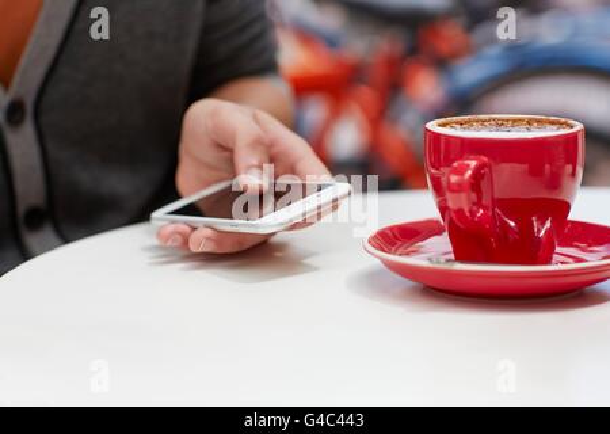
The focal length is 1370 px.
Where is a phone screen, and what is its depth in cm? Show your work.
Pixel: (248, 202)
Opposite edges: (170, 213), (331, 186)
Apparent size = sqrt((331 - 170)^2 + (213 - 186)^2) = 163 px
Physical size ≈ 10.1 cm
Distance from the camera = focal length * physical size / apparent size = 1370 * 10.1 / 163 = 84.9 cm
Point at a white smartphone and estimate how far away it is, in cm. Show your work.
Pixel: (252, 206)
Opposite edges: (151, 216), (349, 194)
Apparent size = sqrt((349 - 151)^2 + (216 - 194)^2) = 199 px
Physical size ≈ 12.1 cm
Distance from the camera = focal length * physical size / apparent size = 1370 * 12.1 / 199 = 83.3 cm
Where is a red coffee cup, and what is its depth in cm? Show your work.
Pixel: (504, 186)
Opposite edges: (429, 182), (578, 187)
Apparent size = sqrt((578 - 429)^2 + (187 - 182)^2) = 149 px
Physical size ≈ 8.0 cm
Distance from the camera = focal length * physical size / apparent size = 1370 * 8.0 / 149 = 73.6 cm
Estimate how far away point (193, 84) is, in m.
1.180
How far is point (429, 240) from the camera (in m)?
0.825
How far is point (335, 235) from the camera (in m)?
0.889
